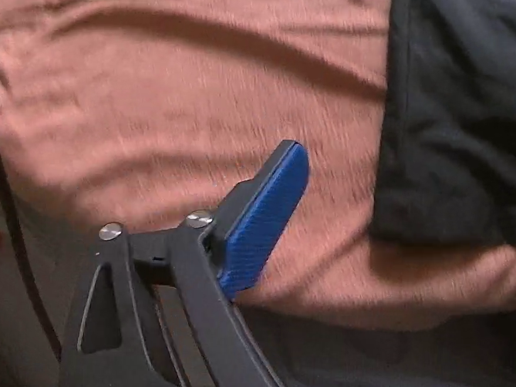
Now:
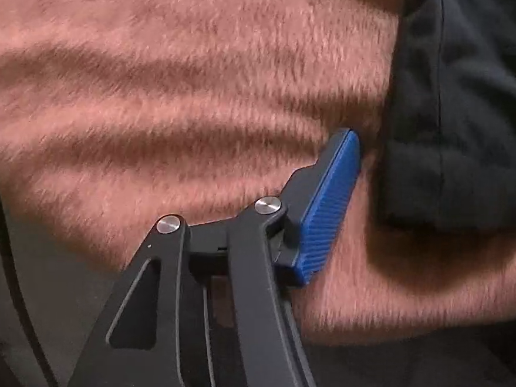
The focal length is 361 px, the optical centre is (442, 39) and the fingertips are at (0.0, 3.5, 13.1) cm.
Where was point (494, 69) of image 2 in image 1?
[451, 133]
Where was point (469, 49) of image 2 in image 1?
[429, 122]
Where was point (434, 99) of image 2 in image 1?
[400, 162]
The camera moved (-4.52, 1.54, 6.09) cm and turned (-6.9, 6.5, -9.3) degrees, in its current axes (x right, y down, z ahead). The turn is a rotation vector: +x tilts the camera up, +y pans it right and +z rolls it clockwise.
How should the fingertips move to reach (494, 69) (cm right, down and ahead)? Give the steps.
In image 1: (451, 133)
Lens distortion: small
Corrected for the turn = (451, 133) rotated by (6.9, -6.5, 9.3) degrees = (399, 85)
Disparity in x = 399 - 494 = -95 px
Pixels from centre = 399 - 442 = -43 px
Depth = (focal length × move right - pixels from centre × move ahead) / disparity = (361 × (-4.52) - (-43) × 6.09) / (-95) = (-1631.72 - (-261.87)) / (-95) = -1369.85 / (-95) = 14.4 cm
Right of the camera = (x - centre x) × depth / focal length = (494 - 442) × 14.4 / 361 = 2.1 cm
Down from the camera = (y - centre y) × depth / focal length = (69 - 39) × 14.4 / 361 = 1.2 cm
From the fingertips = (right, down, depth) - fingertips = (2.1, 1.2, 14.4) - (0.0, 3.5, 13.1) = (2.1, -2.3, 1.3) cm
If I closed now, would that point be between the fingertips? no
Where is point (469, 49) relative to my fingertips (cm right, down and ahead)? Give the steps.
In image 1: (429, 122)
Lens distortion: small
Corrected for the turn = (429, 122) rotated by (6.9, -6.5, 9.3) degrees = (379, 72)
Disparity in x = 379 - 469 = -90 px
Pixels from centre = 379 - 442 = -63 px
Depth = (focal length × move right - pixels from centre × move ahead) / disparity = (361 × (-4.52) - (-63) × 6.09) / (-90) = (-1631.72 - (-383.67)) / (-90) = -1248.05 / (-90) = 13.9 cm
Right of the camera = (x - centre x) × depth / focal length = (469 - 442) × 13.9 / 361 = 1.0 cm
Down from the camera = (y - centre y) × depth / focal length = (49 - 39) × 13.9 / 361 = 0.4 cm
From the fingertips = (right, down, depth) - fingertips = (1.0, 0.4, 13.9) - (0.0, 3.5, 13.1) = (1.0, -3.1, 0.8) cm
If I closed now, would that point be between the fingertips? no
